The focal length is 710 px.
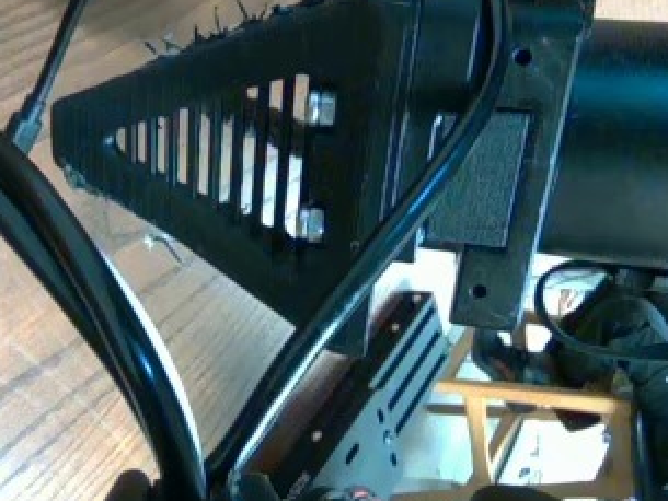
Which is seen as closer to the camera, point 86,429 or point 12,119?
point 12,119

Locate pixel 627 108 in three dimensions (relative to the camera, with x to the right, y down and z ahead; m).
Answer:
(0.057, -0.028, 0.155)

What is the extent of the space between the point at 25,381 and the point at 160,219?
15.0cm

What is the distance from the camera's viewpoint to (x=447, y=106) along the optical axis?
12.3 centimetres

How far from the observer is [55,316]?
26.8cm

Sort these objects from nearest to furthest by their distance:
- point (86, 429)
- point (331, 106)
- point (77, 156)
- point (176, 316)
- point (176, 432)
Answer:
1. point (176, 432)
2. point (331, 106)
3. point (77, 156)
4. point (86, 429)
5. point (176, 316)

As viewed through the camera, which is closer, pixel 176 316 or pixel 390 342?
pixel 176 316

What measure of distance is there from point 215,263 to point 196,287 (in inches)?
7.94

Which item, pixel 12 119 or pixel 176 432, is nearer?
pixel 176 432

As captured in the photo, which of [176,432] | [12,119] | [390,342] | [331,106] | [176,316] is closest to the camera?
[176,432]

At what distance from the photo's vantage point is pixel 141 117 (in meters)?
0.14

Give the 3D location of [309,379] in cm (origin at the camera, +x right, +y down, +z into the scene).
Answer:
(-1.5, 7.5, 41.5)

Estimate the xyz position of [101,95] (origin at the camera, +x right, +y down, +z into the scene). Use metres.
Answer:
(-0.048, -0.032, 0.141)

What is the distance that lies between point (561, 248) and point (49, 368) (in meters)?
0.19

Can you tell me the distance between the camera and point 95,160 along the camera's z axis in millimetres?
147

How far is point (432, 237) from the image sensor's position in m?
0.14

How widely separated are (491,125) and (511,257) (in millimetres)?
26

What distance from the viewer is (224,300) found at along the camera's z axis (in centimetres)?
35.5

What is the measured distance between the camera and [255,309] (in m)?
0.38

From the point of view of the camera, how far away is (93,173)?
0.15 metres

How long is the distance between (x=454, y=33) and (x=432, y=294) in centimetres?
39.4

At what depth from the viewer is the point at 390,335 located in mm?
472
